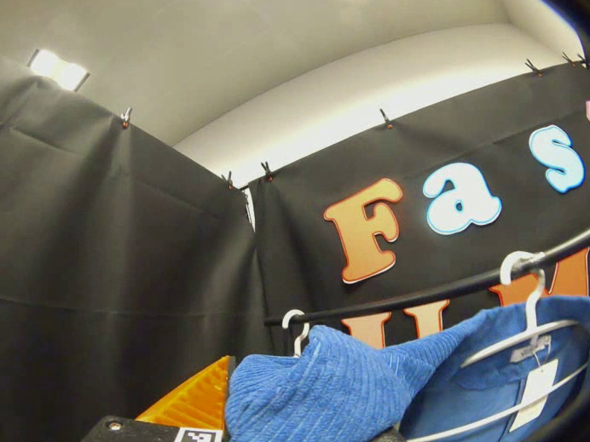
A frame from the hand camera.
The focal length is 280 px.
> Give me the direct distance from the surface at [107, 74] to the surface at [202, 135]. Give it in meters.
Somewhere around 1.098 meters.
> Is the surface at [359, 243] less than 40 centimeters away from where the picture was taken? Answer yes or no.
No
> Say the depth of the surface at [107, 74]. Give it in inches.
The depth is 53.4 inches.
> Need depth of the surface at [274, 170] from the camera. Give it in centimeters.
Depth: 110.5 centimeters.
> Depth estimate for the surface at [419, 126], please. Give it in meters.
Estimated at 0.847 meters.
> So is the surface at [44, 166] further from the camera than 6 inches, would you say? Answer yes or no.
Yes
